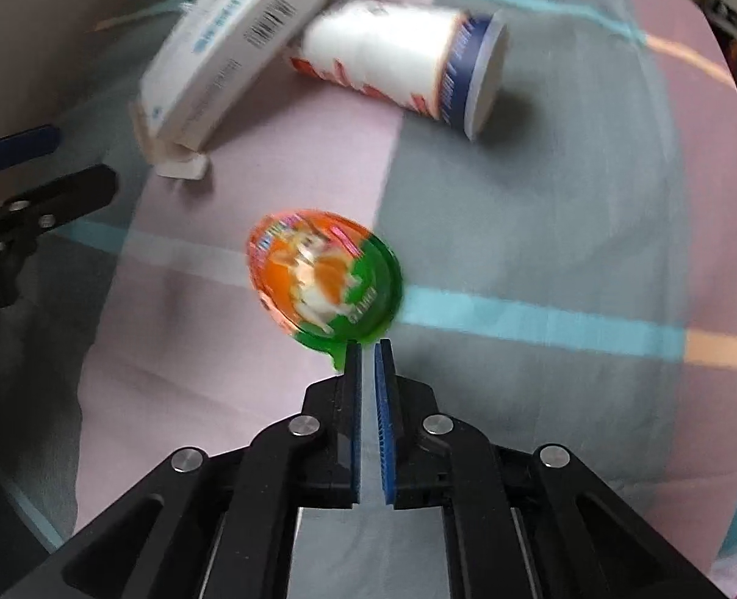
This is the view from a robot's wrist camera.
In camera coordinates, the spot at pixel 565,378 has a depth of 0.135 metres.
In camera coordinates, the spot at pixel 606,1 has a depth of 0.165 metres.
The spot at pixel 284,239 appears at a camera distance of 0.133 metres.
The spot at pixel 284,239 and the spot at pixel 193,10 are 0.151 metres apart.
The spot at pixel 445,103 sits 0.128 metres from the camera.
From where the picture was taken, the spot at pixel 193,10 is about 0.144 metres away.
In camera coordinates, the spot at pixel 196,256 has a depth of 0.162 metres.
